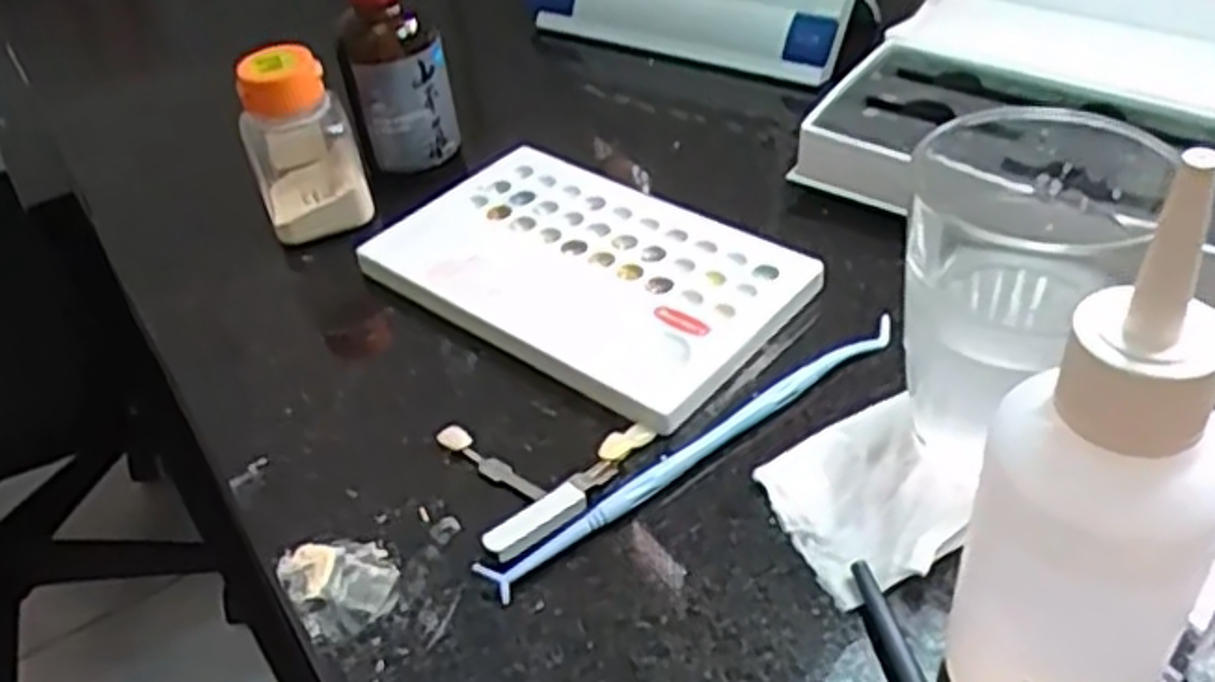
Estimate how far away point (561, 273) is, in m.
0.389
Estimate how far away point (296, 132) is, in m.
0.408
